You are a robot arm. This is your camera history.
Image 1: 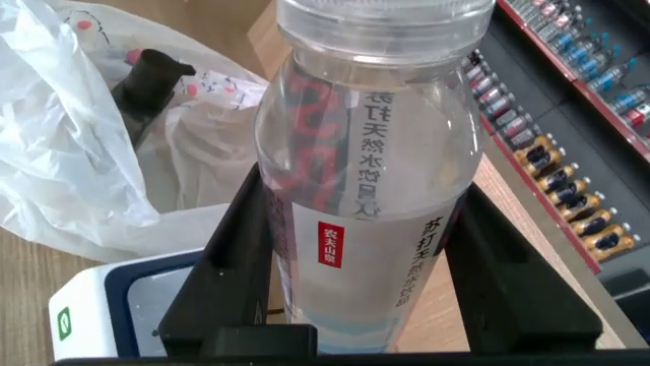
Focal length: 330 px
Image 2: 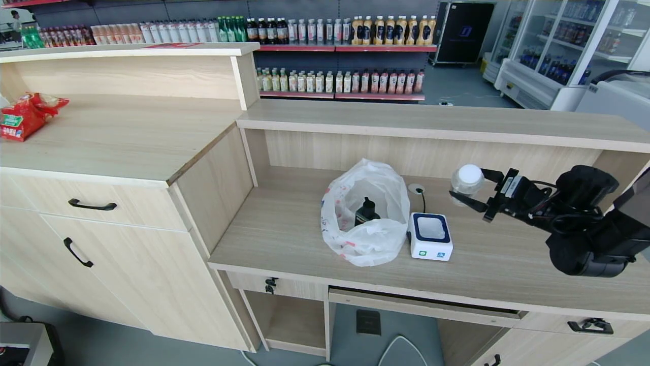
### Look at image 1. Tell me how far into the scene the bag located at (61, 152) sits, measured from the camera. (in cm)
21cm

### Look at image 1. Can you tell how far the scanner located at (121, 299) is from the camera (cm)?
21cm

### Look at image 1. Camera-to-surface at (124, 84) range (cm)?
26cm

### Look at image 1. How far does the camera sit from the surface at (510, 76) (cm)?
201cm

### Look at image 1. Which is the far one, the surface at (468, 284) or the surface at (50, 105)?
the surface at (50, 105)

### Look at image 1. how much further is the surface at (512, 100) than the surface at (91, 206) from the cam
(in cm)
157cm

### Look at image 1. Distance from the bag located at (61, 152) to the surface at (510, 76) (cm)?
231cm

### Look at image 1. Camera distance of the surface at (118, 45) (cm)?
33cm

